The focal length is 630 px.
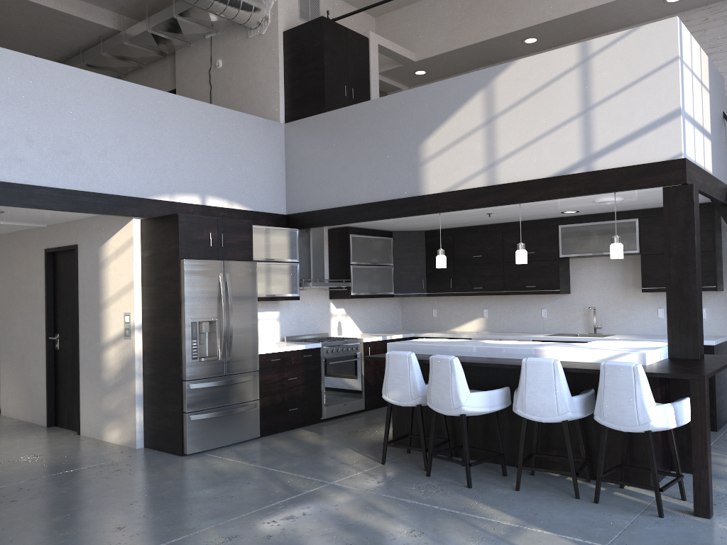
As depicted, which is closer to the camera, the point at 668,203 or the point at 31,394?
the point at 668,203

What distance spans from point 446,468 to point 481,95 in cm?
338

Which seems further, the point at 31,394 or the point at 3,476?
the point at 31,394

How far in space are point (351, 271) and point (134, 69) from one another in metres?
5.05

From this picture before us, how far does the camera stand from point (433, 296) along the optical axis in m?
8.98

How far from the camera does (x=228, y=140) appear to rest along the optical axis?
6914 millimetres

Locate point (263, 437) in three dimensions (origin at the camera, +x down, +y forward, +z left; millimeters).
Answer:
(1563, 6335, 1004)

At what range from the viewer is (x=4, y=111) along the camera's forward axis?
5136 mm

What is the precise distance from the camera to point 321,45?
7262 millimetres

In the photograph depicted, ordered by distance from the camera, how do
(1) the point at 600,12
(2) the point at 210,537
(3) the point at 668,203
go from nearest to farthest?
(2) the point at 210,537
(3) the point at 668,203
(1) the point at 600,12

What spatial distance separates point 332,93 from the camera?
24.0ft

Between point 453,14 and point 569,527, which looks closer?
point 569,527

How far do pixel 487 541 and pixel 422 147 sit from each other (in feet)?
13.0

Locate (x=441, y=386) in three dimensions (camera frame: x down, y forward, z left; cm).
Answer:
(78, 469, -58)

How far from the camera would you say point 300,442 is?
6082mm

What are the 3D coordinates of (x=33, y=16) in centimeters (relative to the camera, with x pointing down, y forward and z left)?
(-351, 831, 436)

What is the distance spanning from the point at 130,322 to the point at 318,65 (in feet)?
11.8

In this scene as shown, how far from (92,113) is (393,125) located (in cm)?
290

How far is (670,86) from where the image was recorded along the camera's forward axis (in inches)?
191

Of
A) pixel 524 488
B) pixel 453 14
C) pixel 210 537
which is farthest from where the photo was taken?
pixel 453 14

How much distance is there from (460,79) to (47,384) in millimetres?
5562

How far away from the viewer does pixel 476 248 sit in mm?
8169

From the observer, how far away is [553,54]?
5457mm
